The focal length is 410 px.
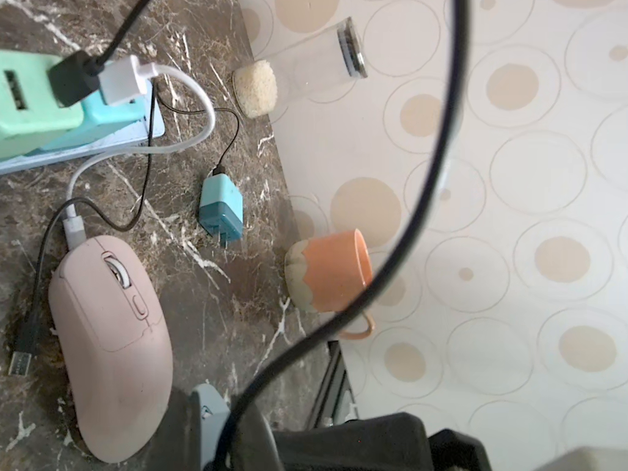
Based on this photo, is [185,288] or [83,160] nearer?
[83,160]

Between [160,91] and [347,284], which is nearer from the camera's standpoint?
[160,91]

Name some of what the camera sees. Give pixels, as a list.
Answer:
- thin black cable (460,71)

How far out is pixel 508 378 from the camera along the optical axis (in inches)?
27.41

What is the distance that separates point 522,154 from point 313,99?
295 mm

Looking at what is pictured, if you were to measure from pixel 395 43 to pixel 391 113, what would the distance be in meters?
0.098

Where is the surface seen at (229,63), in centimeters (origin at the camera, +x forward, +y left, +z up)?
(50.4, 10.9, 20.8)

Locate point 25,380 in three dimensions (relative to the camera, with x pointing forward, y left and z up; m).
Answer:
(0.168, 0.130, -0.063)

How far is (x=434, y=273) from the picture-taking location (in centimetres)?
69.0

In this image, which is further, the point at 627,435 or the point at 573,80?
the point at 627,435

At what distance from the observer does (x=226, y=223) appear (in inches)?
13.91

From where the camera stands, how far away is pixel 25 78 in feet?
0.355

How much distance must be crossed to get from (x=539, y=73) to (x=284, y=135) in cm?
35.2

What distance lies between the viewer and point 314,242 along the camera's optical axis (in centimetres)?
54.2

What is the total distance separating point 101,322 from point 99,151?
0.091 metres

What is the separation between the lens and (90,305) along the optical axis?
182 mm

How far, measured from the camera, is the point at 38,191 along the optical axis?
0.187 meters

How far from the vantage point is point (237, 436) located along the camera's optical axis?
0.081 m
